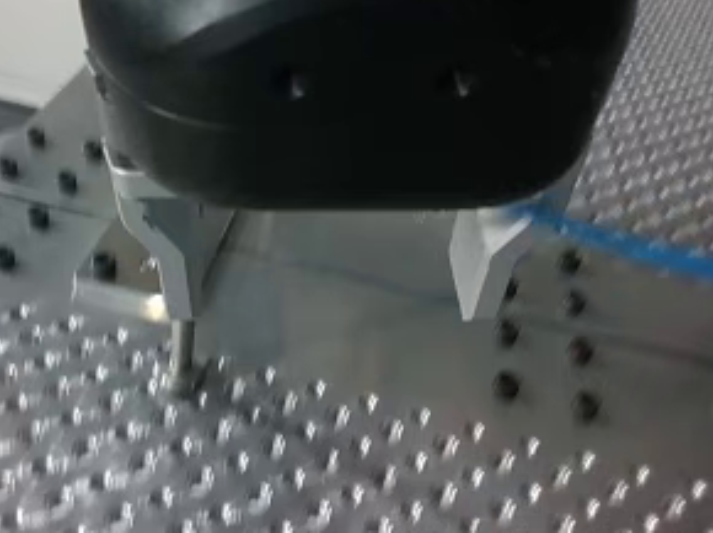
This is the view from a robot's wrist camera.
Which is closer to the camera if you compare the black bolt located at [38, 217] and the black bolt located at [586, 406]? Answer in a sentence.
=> The black bolt located at [586, 406] is nearer.
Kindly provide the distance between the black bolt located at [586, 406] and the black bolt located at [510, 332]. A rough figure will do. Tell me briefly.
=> Approximately 4 centimeters.
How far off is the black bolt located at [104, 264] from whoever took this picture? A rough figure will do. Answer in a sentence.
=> The depth is 31 centimeters.
